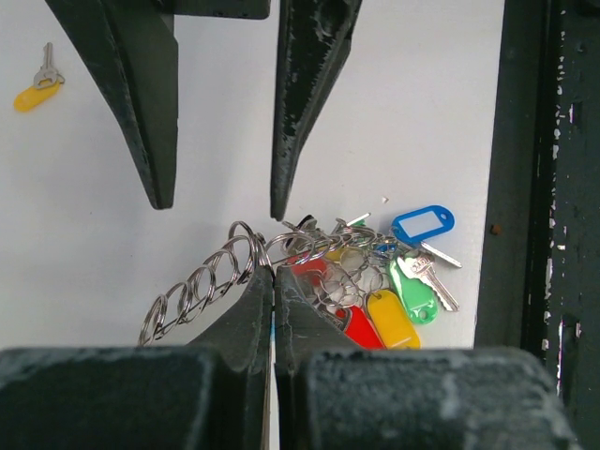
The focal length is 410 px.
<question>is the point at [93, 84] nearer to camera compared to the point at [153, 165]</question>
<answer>no</answer>
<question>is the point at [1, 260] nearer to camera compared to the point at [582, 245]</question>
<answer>no</answer>
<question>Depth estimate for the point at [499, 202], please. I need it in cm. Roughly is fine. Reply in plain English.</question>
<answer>Its depth is about 30 cm.</answer>
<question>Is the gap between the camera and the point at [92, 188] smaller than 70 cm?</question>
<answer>yes</answer>
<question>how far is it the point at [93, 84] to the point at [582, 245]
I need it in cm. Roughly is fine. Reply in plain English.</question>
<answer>Looks like 41 cm.</answer>
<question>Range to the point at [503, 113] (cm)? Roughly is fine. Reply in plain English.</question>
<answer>It's about 31 cm away.</answer>
